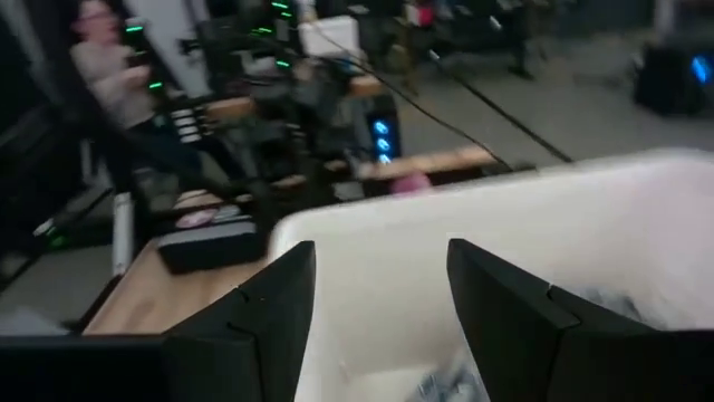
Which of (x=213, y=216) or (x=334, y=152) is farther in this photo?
(x=213, y=216)

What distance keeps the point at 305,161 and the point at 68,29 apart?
17.74 inches

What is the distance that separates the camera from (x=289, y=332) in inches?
3.17

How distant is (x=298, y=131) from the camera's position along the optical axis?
0.535m

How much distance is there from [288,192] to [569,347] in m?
0.503

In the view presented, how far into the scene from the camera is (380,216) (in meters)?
0.317

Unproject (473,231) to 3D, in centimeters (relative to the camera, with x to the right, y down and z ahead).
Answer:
(10.5, 2.8, 32.2)

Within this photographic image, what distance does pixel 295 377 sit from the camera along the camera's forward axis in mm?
86

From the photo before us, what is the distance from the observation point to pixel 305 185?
1.750 feet

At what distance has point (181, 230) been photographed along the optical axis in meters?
0.650

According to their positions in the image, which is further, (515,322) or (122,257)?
(122,257)

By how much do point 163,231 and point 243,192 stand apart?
1.180 ft

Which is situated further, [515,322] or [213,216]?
[213,216]

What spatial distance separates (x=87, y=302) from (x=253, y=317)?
72.3 centimetres

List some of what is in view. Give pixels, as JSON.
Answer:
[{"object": "person", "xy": [102, 46]}]

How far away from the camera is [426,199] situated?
0.317m

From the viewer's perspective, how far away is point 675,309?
34.3cm

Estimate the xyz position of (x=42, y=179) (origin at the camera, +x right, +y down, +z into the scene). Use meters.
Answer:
(-0.674, -0.046, 0.776)
